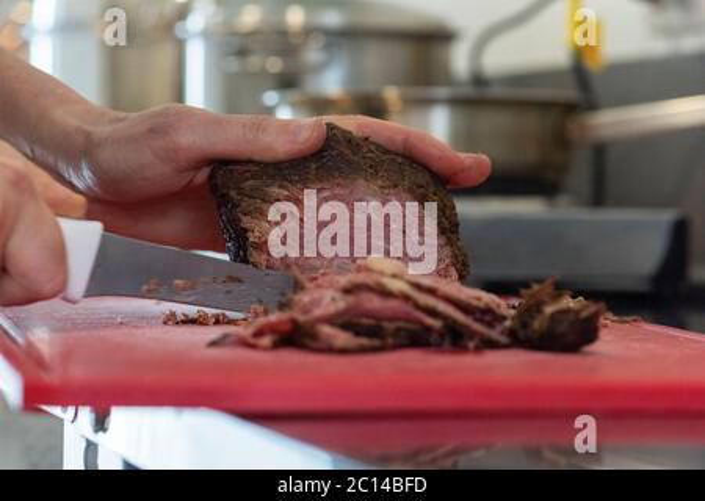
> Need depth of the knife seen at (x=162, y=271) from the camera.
About 39.7 inches
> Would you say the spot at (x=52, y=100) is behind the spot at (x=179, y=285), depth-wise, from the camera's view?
Yes
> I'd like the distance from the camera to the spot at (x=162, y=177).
About 46.3 inches
